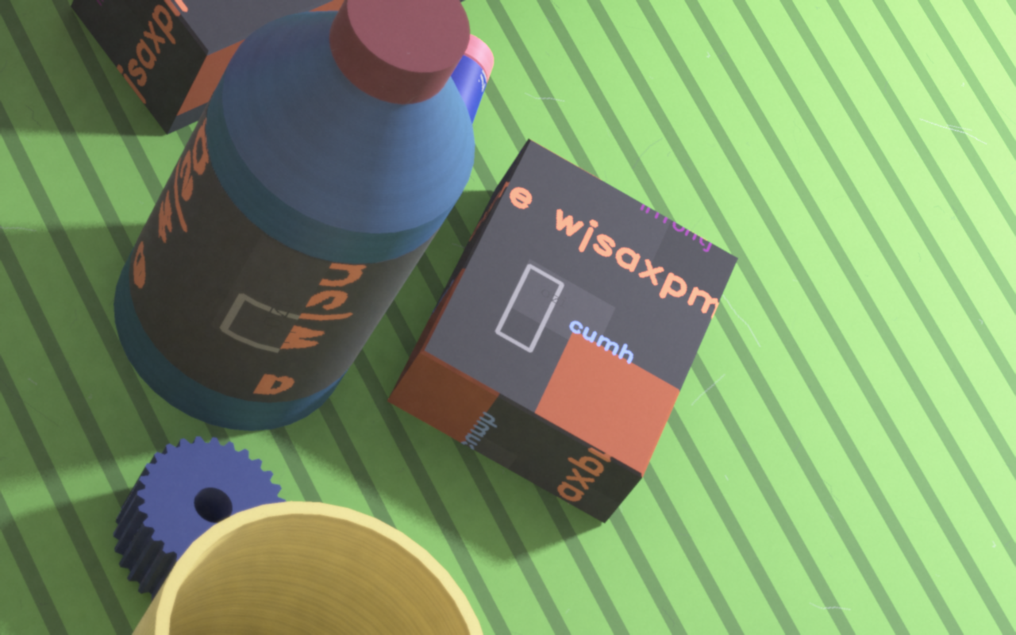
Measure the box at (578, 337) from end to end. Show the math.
Real size: about 6.7 cm
Endpoints: (455, 268), (677, 393)
Size in pixels = sqrt((677 - 455)^2 + (393 - 268)^2) = 255 px
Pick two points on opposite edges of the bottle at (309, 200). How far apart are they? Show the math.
Real size: about 6.3 cm
Endpoints: (190, 136), (419, 259)
Size in pixels = sqrt((419 - 190)^2 + (259 - 136)^2) = 260 px
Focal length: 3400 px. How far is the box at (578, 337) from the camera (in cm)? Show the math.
Distance = focal length * real size / size in pixels = 3400 * 6.7 / 255 = 89.3 cm
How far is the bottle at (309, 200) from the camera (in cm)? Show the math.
Distance = focal length * real size / size in pixels = 3400 * 6.3 / 260 = 82.4 cm
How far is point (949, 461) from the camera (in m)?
0.953
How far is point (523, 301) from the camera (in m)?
0.892
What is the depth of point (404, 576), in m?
0.765
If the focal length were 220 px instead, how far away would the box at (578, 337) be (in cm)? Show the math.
Distance = focal length * real size / size in pixels = 220 * 6.7 / 255 = 5.8 cm
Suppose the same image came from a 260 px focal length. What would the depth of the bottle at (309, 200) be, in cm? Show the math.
Distance = focal length * real size / size in pixels = 260 * 6.3 / 260 = 6.3 cm
